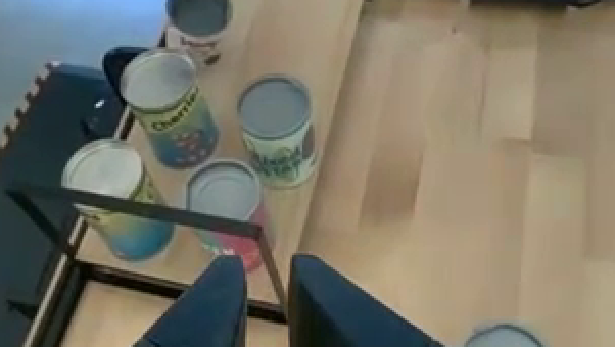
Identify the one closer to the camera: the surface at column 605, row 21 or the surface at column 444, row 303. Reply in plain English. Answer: The surface at column 444, row 303 is closer to the camera.
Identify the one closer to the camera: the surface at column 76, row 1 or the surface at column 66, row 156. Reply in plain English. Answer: The surface at column 66, row 156 is closer to the camera.
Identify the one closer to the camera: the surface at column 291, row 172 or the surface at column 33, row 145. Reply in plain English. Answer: The surface at column 291, row 172 is closer to the camera.
